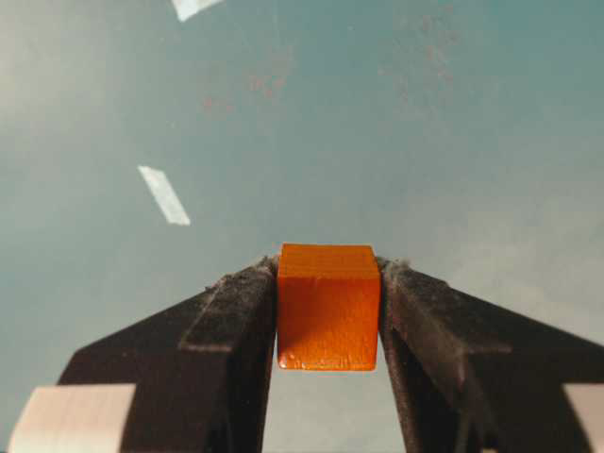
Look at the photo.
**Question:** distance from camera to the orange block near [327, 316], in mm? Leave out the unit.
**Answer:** 128

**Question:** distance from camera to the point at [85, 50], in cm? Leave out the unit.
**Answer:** 29.3

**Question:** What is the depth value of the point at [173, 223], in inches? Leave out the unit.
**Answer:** 12.6

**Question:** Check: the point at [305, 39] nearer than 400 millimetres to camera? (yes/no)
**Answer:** Yes

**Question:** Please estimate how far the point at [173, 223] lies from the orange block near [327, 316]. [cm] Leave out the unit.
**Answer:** 20.5

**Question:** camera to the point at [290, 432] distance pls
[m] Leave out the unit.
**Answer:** 0.358

